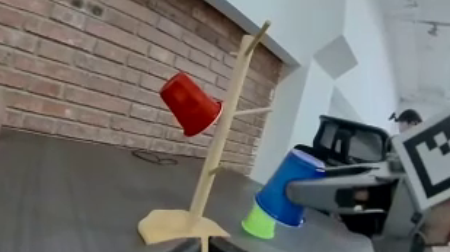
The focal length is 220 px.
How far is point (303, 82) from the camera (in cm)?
118.8
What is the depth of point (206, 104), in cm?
30.2
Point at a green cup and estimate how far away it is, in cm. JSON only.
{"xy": [258, 225], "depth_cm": 41.8}
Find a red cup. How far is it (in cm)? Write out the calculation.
Position in the image: (192, 108)
Edge pixels: (175, 75), (207, 126)
Apparent span = sqrt((207 - 175)^2 + (126 - 75)^2) = 60 px
True span ≈ 8.4 cm
Distance from the camera = focal length * true span / apparent span = 220 * 8.4 / 60 = 30.8 cm
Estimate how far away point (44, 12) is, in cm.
56.3
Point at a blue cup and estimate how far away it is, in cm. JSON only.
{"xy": [296, 165], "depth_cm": 23.7}
